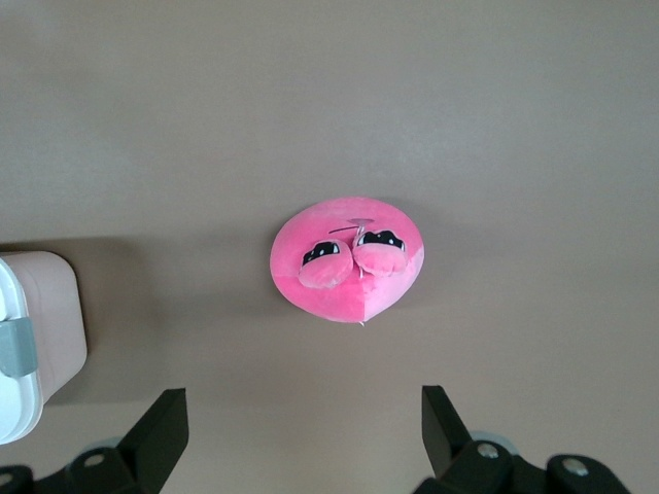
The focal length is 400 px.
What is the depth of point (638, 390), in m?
0.591
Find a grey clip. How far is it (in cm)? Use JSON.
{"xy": [16, 333], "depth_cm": 43.7}
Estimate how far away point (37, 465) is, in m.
0.642
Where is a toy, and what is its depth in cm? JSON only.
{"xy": [346, 256], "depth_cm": 39.0}
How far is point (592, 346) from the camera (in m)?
0.583
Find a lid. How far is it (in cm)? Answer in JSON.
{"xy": [22, 403], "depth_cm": 45.6}
